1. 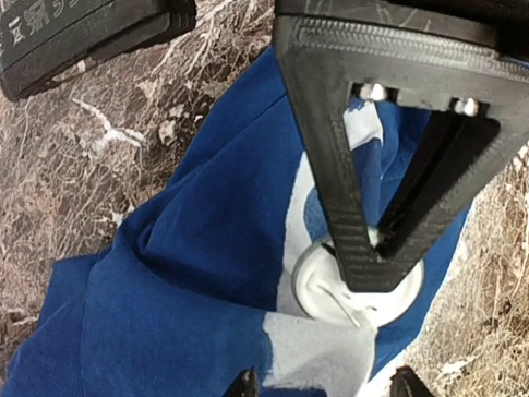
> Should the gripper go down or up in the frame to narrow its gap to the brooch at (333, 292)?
up
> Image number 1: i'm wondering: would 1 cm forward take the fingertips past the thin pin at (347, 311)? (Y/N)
N
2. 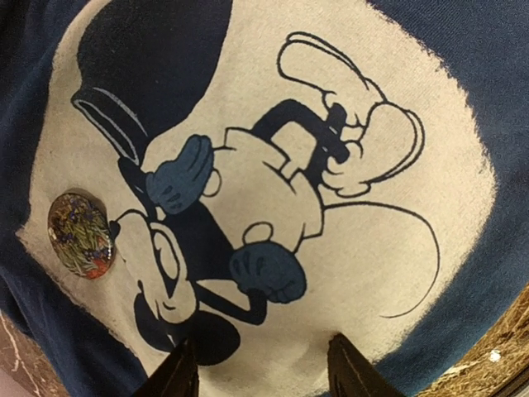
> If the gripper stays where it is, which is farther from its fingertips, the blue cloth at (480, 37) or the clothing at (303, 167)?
the blue cloth
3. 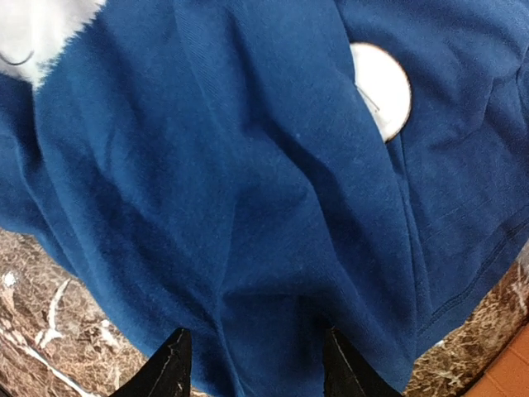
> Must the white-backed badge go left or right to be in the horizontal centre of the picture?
left
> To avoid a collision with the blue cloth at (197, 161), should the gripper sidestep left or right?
right
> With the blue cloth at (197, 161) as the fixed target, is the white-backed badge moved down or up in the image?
down
